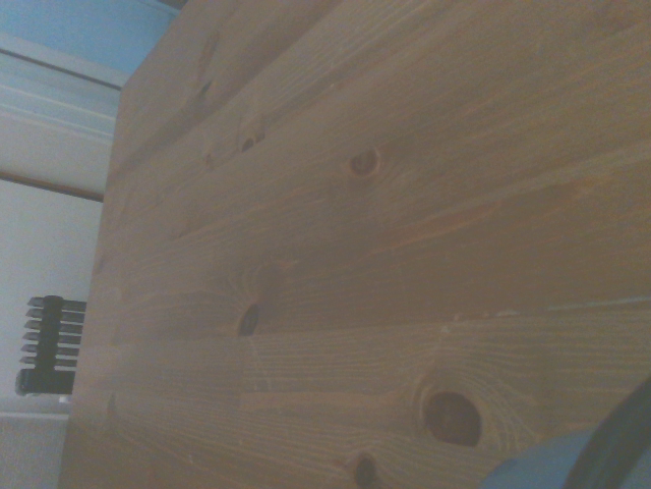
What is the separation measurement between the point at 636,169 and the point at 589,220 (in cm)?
2.0

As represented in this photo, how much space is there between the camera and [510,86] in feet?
0.768

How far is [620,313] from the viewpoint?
0.595ft

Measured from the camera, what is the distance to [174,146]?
56.4 centimetres

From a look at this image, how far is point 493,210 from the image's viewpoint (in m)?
0.230

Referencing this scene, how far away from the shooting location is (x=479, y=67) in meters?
0.250

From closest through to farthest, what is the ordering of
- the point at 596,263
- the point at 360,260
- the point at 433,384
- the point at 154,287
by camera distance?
the point at 596,263 → the point at 433,384 → the point at 360,260 → the point at 154,287

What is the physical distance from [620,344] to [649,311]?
13mm

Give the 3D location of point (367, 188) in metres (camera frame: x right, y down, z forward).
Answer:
(0.020, -0.027, 0.299)

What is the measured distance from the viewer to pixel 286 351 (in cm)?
33.3

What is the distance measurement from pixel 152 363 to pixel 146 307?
57 millimetres

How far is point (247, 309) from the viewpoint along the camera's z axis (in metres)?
0.380

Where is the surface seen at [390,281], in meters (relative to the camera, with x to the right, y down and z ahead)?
(0.028, 0.016, 0.271)

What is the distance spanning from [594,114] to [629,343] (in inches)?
2.93

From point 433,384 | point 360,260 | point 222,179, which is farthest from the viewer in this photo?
point 222,179

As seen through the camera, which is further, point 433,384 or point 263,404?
point 263,404

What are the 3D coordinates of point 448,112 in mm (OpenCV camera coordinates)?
(51, -55, 260)

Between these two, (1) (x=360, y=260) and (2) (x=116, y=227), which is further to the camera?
(2) (x=116, y=227)

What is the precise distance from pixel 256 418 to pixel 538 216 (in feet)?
0.668

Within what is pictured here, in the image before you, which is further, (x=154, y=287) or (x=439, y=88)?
(x=154, y=287)

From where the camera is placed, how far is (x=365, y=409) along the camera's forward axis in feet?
0.881

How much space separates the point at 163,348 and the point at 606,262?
375 mm

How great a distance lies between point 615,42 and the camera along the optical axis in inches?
7.86
